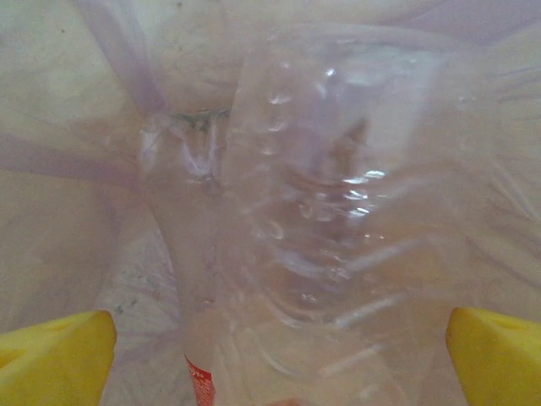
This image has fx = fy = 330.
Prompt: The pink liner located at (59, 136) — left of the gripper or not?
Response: Yep.

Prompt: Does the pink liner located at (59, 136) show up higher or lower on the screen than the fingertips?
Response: Higher.

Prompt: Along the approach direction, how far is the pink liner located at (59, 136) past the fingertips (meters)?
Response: 0.204 m.

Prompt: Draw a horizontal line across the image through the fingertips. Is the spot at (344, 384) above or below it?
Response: Below.

